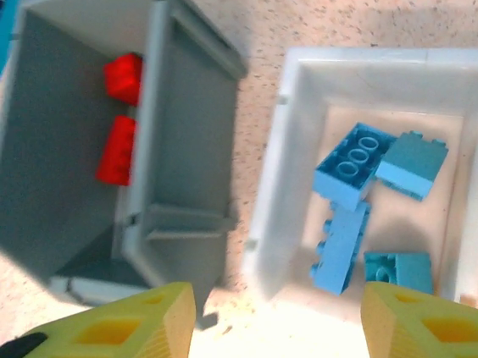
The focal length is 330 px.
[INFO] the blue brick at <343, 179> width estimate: 0.03 m
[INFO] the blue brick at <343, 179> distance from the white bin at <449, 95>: 0.08 m
